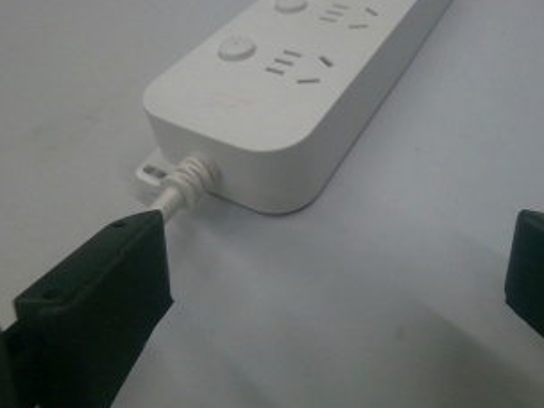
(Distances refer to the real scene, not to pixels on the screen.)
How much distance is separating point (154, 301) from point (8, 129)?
160 millimetres

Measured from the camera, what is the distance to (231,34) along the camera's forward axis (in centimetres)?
16.1

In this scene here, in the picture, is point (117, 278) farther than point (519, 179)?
No

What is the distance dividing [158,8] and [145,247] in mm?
234

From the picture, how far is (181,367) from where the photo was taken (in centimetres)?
11.3

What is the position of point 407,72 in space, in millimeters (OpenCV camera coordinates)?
(67, -65, 189)

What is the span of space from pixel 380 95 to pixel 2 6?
0.913ft

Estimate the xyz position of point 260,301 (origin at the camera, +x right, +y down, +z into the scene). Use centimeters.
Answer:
(-0.3, 3.1, 12.3)

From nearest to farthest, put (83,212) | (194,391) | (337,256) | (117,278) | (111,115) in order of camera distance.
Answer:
(117,278), (194,391), (337,256), (83,212), (111,115)

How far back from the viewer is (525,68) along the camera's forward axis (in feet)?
0.599

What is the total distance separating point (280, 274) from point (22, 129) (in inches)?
5.87

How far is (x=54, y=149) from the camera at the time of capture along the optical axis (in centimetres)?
17.9

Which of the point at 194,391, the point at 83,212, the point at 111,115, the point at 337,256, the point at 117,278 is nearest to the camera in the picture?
the point at 117,278

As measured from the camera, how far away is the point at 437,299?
117mm

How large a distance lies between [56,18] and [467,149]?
10.49 inches

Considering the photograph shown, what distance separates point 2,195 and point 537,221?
0.187 m

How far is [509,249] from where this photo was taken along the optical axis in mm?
124

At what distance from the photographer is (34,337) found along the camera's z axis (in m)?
0.058

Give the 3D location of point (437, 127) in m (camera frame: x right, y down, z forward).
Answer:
(0.071, -0.033, 0.163)

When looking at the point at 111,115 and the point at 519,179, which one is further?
the point at 111,115

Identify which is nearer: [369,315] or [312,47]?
[369,315]

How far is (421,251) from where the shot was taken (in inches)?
5.01

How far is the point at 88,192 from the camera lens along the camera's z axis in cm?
16.0
